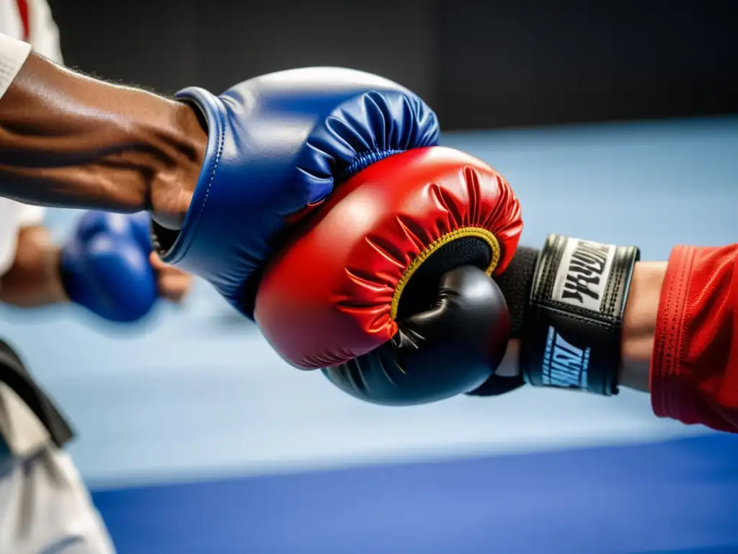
narrower than 300 mm, the second blue glove at (110,266)? Answer yes or no.
Answer:
yes
narrower than 100 mm, the red boxing glove at (385,255)? Answer yes or no.
Answer:
no
How long is the glove cuff at (576,314) at its longest point? I need it in mm. Number only.
Answer:
106
